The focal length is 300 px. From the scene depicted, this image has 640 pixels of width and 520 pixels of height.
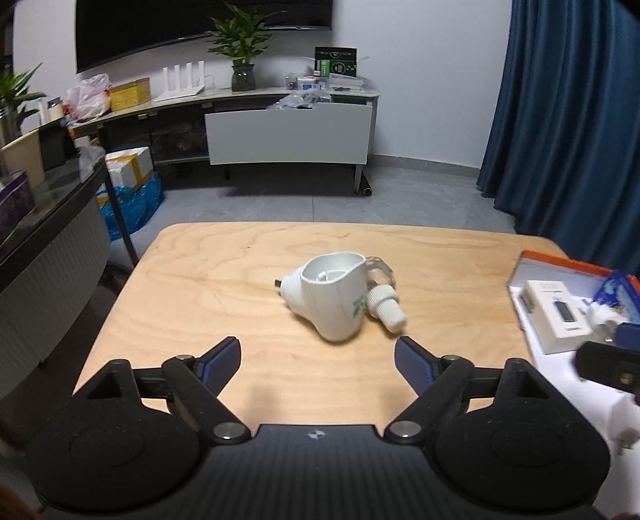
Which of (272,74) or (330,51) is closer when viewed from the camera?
(330,51)

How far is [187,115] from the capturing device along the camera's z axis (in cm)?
106.2

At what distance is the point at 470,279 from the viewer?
29.8 cm

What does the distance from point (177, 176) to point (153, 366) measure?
144.7 centimetres

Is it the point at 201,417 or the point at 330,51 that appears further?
the point at 330,51

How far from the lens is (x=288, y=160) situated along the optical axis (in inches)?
41.86

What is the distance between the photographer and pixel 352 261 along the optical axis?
0.225 metres

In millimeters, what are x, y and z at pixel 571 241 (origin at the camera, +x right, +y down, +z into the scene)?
(1005, -129, 874)

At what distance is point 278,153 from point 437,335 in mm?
975

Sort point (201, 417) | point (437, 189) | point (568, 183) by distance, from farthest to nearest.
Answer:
1. point (437, 189)
2. point (568, 183)
3. point (201, 417)

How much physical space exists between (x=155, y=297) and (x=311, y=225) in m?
0.201

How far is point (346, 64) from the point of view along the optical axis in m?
1.114

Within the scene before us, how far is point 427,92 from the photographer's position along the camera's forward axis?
1266mm

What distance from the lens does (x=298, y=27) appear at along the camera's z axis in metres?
1.005

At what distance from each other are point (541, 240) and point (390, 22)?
1.316m

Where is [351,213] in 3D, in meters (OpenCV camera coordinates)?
(0.126, -0.237, 1.160)

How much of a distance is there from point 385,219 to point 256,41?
36.57 inches

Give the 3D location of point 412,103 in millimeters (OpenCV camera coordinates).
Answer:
(485, -882, 1321)

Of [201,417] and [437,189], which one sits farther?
[437,189]

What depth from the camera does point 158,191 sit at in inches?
44.80

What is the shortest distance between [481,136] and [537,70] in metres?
0.597

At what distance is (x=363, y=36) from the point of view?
1090mm

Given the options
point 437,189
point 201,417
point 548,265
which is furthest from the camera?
point 437,189
